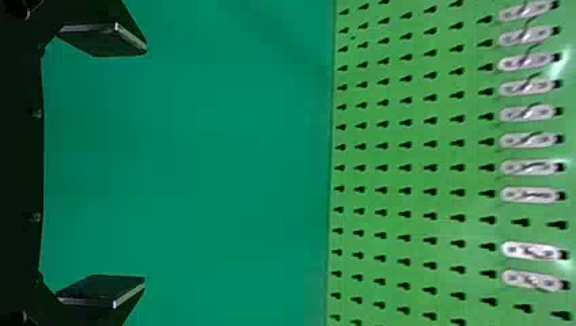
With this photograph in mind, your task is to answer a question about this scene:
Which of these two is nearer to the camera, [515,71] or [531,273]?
[531,273]

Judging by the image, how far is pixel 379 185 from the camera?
661 mm

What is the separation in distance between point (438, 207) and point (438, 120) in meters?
0.181

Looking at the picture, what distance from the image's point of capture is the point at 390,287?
629 mm

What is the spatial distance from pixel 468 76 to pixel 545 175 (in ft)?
0.763

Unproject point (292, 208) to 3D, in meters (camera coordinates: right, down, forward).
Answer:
(0.007, 0.088, 0.603)

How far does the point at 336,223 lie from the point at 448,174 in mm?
269

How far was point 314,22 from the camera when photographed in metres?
0.662

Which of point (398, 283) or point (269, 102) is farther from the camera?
point (398, 283)

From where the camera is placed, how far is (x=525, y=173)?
530mm

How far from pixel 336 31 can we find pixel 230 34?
38.7 centimetres

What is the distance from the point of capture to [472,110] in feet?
1.913

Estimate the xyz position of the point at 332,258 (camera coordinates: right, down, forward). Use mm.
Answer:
(102, 224, 705)

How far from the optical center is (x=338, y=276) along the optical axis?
703 mm

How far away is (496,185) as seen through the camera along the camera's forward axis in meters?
0.551

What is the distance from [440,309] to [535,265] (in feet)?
0.606

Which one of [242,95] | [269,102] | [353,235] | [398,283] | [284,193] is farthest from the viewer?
[353,235]

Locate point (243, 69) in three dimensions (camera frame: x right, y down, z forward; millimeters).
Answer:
(-76, -159, 488)

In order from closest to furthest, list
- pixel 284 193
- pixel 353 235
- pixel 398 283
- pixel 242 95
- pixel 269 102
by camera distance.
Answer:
pixel 242 95 → pixel 269 102 → pixel 284 193 → pixel 398 283 → pixel 353 235

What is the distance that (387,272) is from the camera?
0.635 metres

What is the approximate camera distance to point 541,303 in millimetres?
503

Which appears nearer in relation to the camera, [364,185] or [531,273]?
[531,273]

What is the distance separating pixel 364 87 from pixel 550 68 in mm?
347
